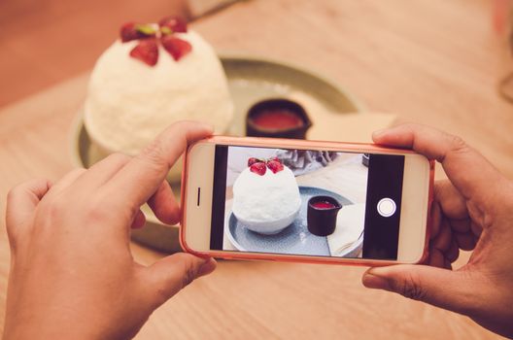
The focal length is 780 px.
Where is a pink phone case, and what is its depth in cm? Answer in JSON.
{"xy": [294, 146], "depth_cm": 47.9}
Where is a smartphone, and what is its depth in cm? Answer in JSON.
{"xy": [304, 202], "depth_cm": 48.9}
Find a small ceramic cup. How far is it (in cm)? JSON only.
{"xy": [277, 119], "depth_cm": 66.4}
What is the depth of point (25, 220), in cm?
44.0
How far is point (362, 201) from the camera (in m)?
0.483
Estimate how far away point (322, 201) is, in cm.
48.6
